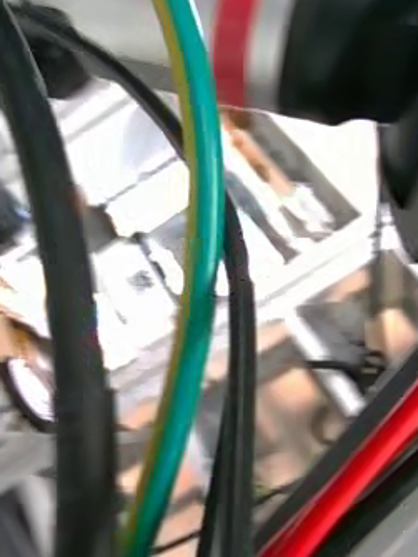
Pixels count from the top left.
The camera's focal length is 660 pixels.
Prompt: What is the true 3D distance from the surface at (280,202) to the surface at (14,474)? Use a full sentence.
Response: From the surface at (280,202) to the surface at (14,474) it is 1.86 m.

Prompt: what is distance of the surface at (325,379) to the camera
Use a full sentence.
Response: In camera coordinates, the surface at (325,379) has a depth of 2.85 m.

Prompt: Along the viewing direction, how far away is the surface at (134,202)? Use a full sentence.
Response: Seen from the camera, the surface at (134,202) lies at a depth of 4.09 m.

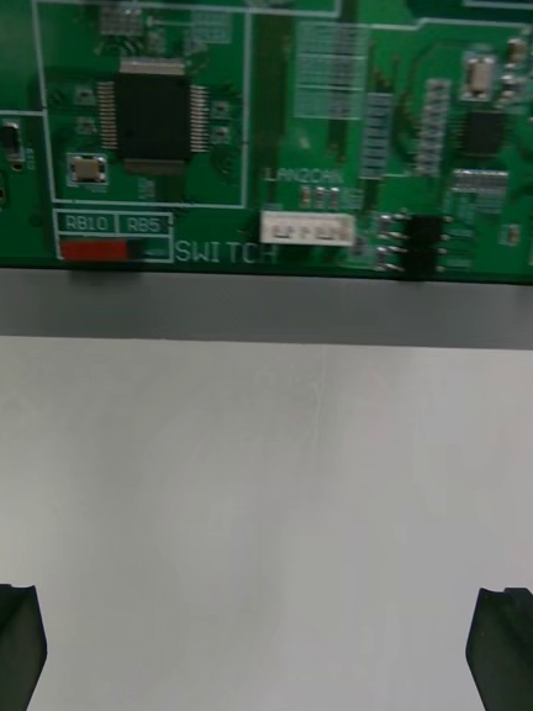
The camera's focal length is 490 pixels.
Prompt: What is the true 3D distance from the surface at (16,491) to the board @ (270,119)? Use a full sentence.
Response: From the surface at (16,491) to the board @ (270,119) it is 0.22 m.

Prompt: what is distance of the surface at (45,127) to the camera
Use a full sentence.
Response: In camera coordinates, the surface at (45,127) has a depth of 0.06 m.

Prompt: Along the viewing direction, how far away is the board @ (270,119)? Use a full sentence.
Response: Seen from the camera, the board @ (270,119) lies at a depth of 0.06 m.

